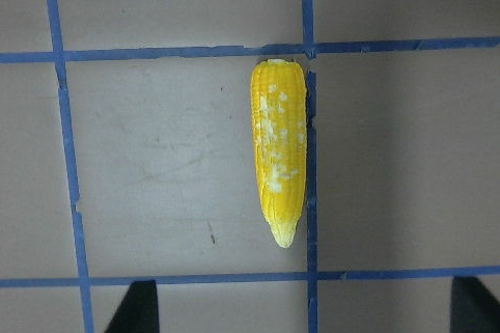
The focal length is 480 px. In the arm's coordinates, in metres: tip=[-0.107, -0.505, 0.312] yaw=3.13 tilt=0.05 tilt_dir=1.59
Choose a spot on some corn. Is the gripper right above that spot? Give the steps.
Corn: at (277, 79)
Spot straight below the gripper: (279, 135)
Error right in the image ≈ -0.002 m
Error up in the image ≈ 0.049 m
Image right, in the arm's axes = (cos(yaw), sin(yaw)) = (cos(3.13), sin(3.13)) = (-1.000, 0.012)
Image up, in the arm's axes = (-sin(yaw), cos(yaw)) = (-0.012, -1.000)
Move = error right × image right + error up × image up = -0.002 × (-1.000, 0.012) + 0.049 × (-0.012, -1.000) = (0.001, -0.049) m
New position = tip + move = (-0.107, -0.505) + (0.001, -0.049) = (-0.106, -0.554) m
Distance to move = √(0.001² + (-0.049)²) = 0.049 m
Lined up (within 0.02 m)? 0.049 ≥ 0.02, so no
